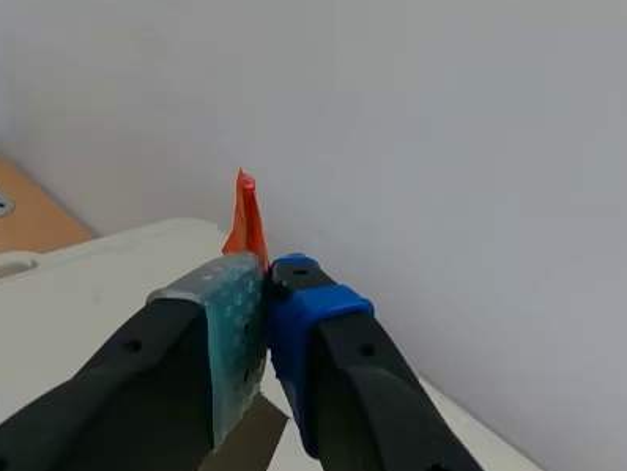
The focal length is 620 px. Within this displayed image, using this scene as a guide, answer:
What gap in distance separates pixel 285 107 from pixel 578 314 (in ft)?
1.263

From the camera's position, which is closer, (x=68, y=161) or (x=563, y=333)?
(x=563, y=333)

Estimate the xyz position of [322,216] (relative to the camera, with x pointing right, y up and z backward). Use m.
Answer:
(0.010, 0.022, -0.725)

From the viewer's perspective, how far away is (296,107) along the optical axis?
0.706 metres

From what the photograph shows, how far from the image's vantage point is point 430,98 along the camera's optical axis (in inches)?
24.18

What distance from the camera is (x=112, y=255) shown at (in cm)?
61.0

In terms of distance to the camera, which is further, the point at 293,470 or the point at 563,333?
the point at 563,333

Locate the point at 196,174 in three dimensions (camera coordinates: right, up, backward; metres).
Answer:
(-0.154, 0.080, -0.823)

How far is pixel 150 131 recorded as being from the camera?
0.851 metres

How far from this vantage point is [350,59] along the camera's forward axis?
653mm

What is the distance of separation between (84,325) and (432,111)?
38.2cm

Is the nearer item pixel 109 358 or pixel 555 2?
pixel 109 358

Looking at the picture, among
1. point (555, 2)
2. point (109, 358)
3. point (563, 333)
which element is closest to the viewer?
point (109, 358)

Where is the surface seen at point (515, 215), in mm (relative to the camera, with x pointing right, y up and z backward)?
(196, 20, -595)

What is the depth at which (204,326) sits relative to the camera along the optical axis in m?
0.102

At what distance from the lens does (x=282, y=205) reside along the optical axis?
754 mm

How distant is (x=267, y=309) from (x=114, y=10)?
31.80 inches

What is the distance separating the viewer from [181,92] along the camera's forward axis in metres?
0.800

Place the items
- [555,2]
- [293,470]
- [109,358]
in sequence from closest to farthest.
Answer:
[109,358] < [293,470] < [555,2]

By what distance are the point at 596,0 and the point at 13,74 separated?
862mm

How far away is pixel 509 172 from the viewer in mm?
589

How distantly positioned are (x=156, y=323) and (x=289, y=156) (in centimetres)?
64.2

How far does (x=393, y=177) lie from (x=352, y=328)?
572 mm
